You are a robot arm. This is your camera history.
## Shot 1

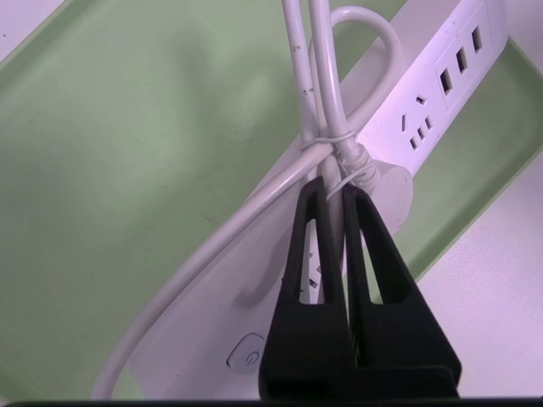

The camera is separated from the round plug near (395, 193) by 18.0cm.
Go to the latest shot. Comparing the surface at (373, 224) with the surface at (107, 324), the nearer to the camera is the surface at (373, 224).
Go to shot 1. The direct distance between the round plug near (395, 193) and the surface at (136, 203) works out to 15.7cm.
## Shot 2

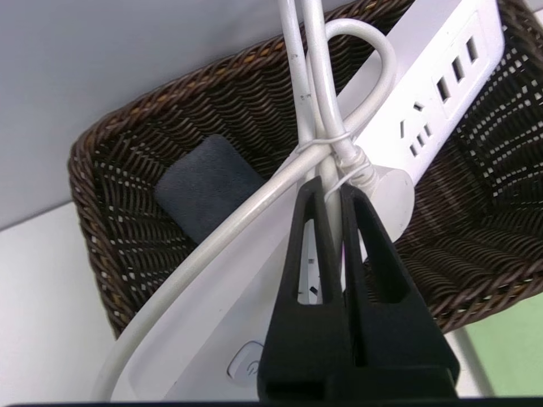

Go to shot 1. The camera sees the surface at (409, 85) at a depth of 18.1cm.
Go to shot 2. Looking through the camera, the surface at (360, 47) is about 24.8cm away.
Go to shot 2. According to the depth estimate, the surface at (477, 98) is 25.4cm from the camera.
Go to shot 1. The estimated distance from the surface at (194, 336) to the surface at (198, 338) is 0.2cm.
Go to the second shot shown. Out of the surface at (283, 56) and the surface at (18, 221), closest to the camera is the surface at (283, 56).
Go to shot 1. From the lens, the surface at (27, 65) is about 22.9cm away.
